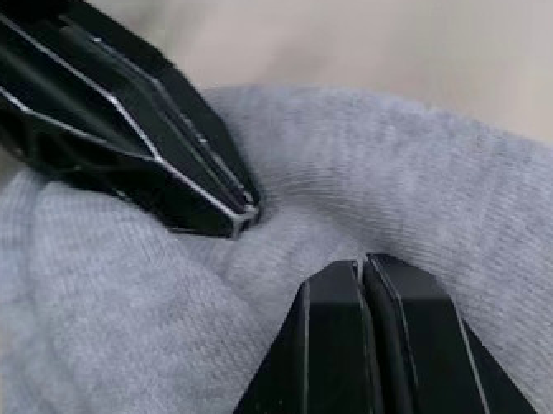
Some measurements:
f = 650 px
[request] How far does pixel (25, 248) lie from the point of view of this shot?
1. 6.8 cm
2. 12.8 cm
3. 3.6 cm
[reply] 2
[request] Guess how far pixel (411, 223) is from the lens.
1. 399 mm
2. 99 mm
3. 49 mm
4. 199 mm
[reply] 2
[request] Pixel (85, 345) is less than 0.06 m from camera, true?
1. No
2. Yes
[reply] 1
